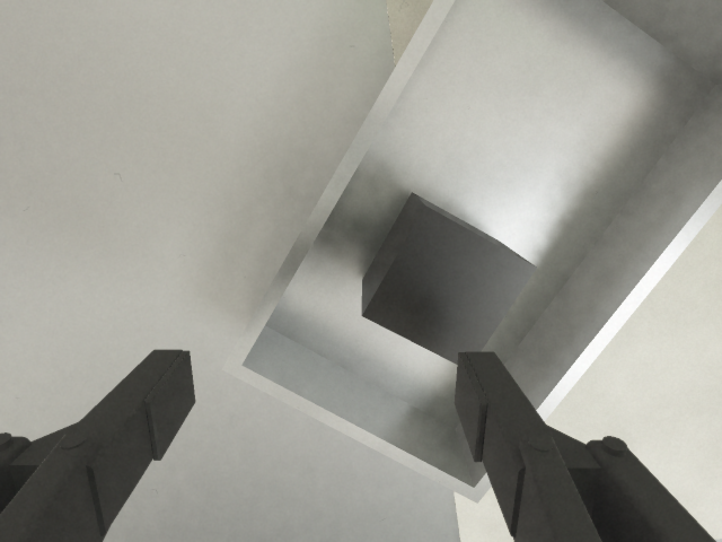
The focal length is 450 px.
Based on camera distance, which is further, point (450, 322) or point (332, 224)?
point (332, 224)

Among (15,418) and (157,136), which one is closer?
(157,136)

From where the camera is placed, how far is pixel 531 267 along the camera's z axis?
0.503 ft

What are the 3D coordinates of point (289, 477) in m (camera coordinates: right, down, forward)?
(-0.037, 0.106, 0.233)

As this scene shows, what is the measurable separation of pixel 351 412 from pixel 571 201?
12.6 centimetres

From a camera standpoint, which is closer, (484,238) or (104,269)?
(484,238)

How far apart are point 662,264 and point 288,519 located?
213mm

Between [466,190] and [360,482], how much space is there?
0.156 metres

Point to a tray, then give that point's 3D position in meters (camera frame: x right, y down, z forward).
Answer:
(528, 166), at (0.069, -0.043, 0.187)

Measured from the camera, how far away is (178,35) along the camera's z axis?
0.178 meters

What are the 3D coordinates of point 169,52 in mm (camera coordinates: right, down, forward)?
(-76, -86, 180)

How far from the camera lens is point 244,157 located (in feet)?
0.626

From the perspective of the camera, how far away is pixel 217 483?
235mm

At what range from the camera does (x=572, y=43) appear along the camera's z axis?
0.573ft

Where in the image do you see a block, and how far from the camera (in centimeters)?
(441,281), 15.5 centimeters

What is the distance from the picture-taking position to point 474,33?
0.570 feet

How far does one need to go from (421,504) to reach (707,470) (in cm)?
14.5

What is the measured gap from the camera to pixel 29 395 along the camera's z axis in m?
0.221

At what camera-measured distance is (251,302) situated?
208mm
